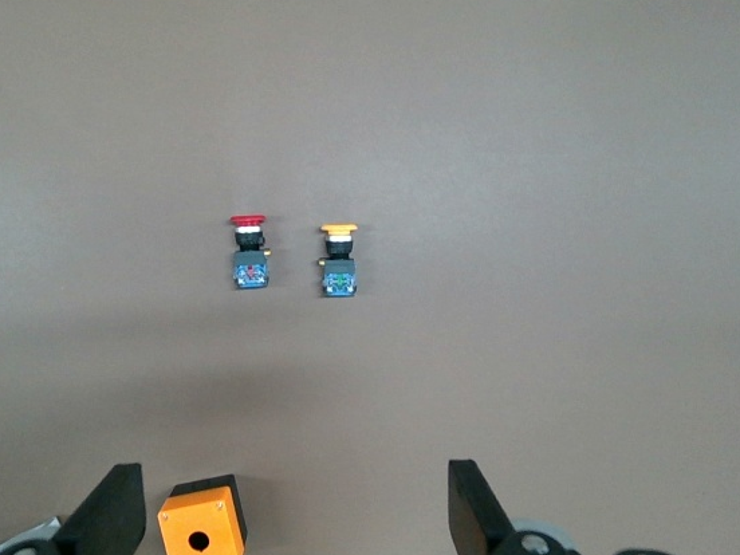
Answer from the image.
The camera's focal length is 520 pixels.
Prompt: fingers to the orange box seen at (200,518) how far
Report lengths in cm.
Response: roughly 43.4 cm

